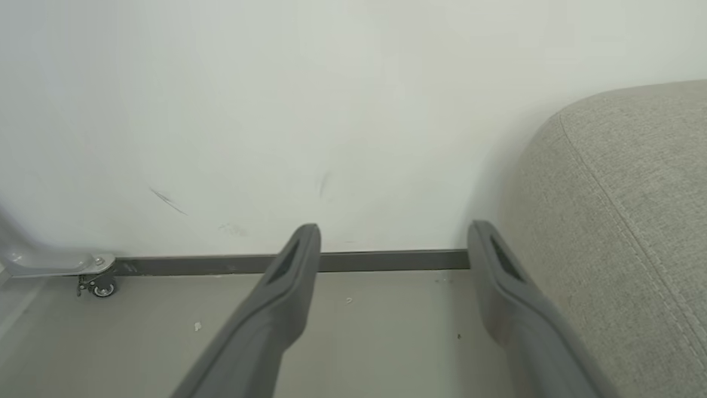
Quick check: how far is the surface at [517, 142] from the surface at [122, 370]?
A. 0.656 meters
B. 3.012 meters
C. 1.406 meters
A
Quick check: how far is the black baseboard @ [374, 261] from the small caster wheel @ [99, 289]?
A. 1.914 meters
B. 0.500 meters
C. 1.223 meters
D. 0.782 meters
B
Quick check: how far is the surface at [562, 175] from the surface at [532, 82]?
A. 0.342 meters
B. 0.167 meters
B
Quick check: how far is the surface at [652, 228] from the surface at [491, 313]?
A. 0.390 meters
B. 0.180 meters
B
